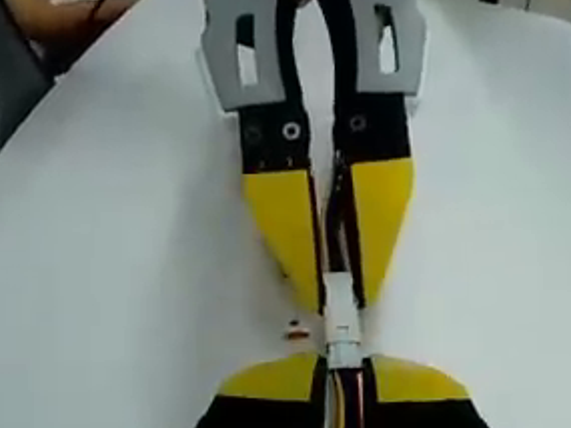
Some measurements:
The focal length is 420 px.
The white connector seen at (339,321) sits 13.1 centimeters from the camera.
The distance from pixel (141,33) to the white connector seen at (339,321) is 33.6 centimeters.
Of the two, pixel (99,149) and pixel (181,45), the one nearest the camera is pixel (99,149).
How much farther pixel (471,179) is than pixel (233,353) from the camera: 7.0 centimeters.
